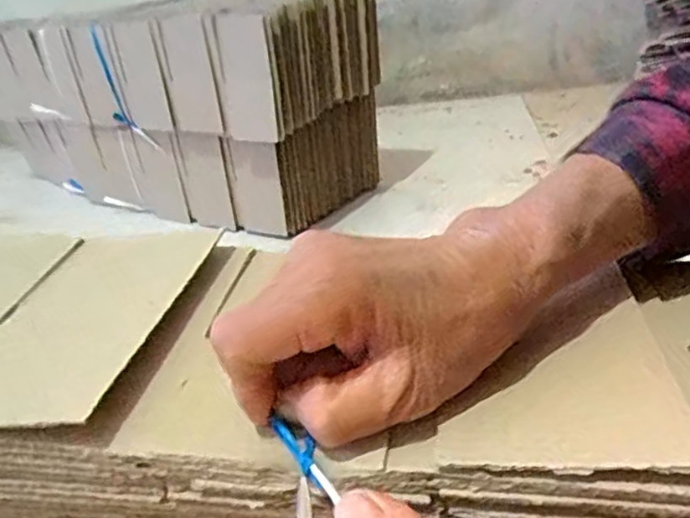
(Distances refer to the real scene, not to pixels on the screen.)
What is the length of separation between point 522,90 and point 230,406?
1.383m

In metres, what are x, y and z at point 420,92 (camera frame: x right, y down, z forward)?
(0.174, -0.381, 1.441)

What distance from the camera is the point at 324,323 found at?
0.632ft

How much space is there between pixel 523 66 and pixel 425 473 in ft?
4.619

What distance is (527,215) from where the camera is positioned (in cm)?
23.4

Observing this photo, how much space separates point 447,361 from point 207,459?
8.7 cm

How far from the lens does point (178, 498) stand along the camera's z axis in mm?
222

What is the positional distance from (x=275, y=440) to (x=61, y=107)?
95.2cm

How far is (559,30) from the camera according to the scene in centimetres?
143.0

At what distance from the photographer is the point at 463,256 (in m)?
0.215

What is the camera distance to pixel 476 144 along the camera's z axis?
1.235m

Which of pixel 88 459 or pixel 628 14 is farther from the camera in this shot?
pixel 628 14

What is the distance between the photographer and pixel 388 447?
20.9 cm

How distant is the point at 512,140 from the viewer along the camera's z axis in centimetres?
122.9

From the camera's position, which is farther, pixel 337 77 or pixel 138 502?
pixel 337 77

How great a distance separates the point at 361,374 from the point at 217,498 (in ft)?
0.224

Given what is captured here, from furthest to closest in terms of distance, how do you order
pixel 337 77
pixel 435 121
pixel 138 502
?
pixel 435 121 → pixel 337 77 → pixel 138 502

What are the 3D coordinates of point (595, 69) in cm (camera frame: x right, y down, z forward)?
(58.0, -43.9, 145.5)

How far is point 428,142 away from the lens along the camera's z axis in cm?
128.6

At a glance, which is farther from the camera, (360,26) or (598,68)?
(598,68)

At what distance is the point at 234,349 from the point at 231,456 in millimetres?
43

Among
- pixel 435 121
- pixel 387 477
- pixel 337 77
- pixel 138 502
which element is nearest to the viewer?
pixel 387 477

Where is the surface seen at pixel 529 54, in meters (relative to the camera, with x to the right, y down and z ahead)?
(0.426, -0.472, 1.451)
